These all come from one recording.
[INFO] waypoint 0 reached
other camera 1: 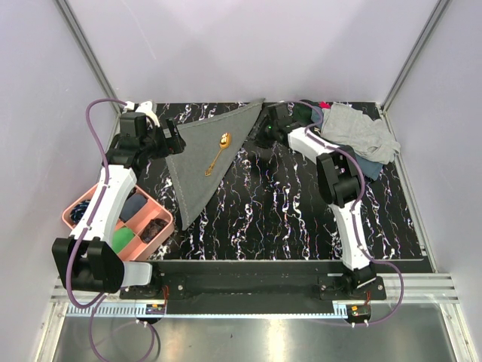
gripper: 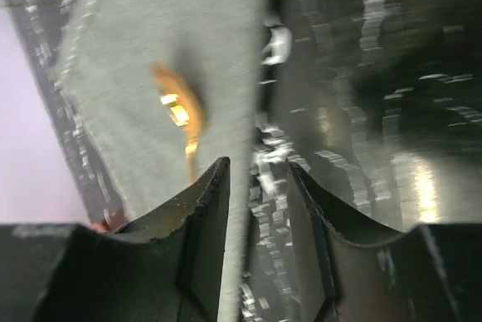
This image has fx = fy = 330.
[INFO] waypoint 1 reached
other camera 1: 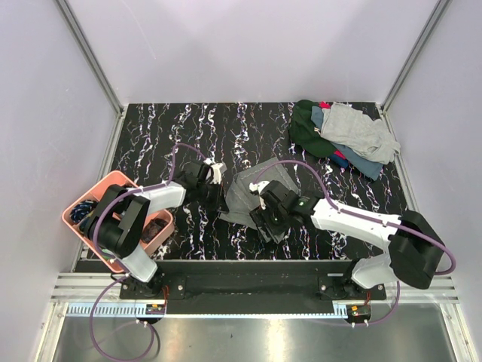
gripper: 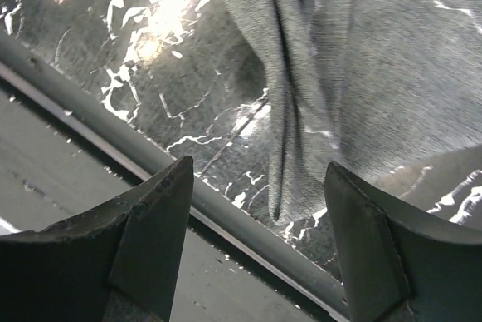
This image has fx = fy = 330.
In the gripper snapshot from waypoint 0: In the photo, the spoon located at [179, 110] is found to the left of the gripper.
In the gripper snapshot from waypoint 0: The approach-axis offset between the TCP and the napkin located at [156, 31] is 13 centimetres.
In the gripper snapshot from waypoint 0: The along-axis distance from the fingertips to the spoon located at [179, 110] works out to 8 centimetres.
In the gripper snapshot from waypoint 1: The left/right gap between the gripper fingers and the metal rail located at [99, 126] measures 11 centimetres left.
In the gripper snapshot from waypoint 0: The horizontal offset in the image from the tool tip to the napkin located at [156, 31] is 8 centimetres left.
